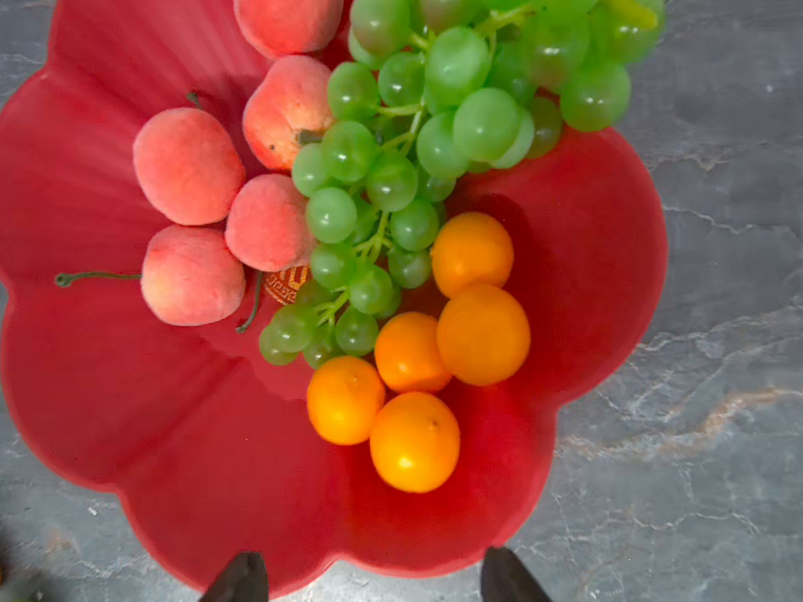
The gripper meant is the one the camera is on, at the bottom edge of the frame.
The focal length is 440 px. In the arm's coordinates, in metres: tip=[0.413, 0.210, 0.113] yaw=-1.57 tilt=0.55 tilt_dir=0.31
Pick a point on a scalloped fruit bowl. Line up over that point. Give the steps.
Scalloped fruit bowl: pixel (86, 375)
Where the gripper would land: (406, 490)
Gap right in the image ~ -0.138 m
Gap up in the image ~ 0.034 m
Image right, in the arm's axes = (cos(yaw), sin(yaw)) = (cos(-1.57), sin(-1.57)) = (0.001, -1.000)
Image up, in the arm's axes = (-sin(yaw), cos(yaw)) = (1.000, 0.001)
Move = gap right * image right + gap up * image up = -0.138 * (0.001, -1.000) + 0.034 * (1.000, 0.001) = (0.034, 0.138) m
Target = tip + move = (0.413, 0.210) + (0.034, 0.138) = (0.447, 0.348) m
Length of the move = sqrt(0.034**2 + 0.138**2) = 0.142 m
Lined up already (within 0.02 m)? 0.142 >= 0.02, so no
